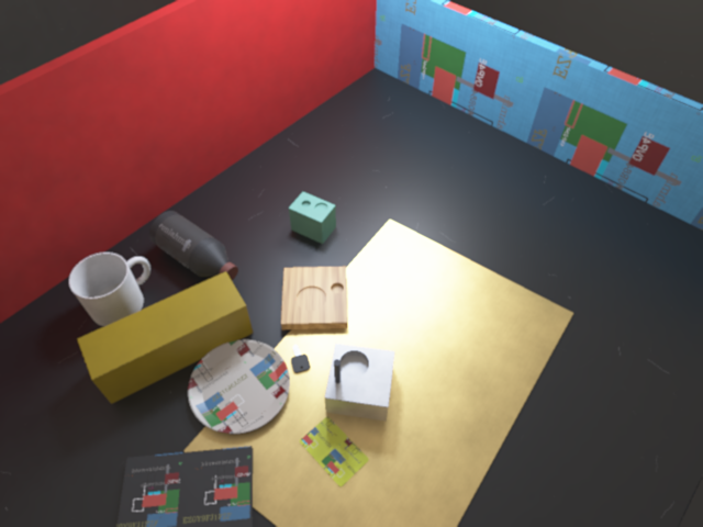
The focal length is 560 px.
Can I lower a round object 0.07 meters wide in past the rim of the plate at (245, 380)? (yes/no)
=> Yes
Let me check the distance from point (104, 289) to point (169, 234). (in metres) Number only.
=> 0.14
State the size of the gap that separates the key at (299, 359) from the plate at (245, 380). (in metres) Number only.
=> 0.01
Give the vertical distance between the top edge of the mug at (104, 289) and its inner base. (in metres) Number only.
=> 0.08
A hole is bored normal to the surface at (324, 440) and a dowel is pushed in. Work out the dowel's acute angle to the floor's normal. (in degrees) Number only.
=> 0
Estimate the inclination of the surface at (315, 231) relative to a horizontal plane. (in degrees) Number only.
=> 90
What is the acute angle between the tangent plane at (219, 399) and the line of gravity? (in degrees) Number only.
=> 90
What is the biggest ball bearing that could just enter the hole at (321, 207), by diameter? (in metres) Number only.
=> 0.02
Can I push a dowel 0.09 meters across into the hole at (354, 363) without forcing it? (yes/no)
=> No
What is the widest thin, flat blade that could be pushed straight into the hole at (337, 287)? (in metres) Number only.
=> 0.02
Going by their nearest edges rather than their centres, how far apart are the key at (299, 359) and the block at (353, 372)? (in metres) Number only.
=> 0.04
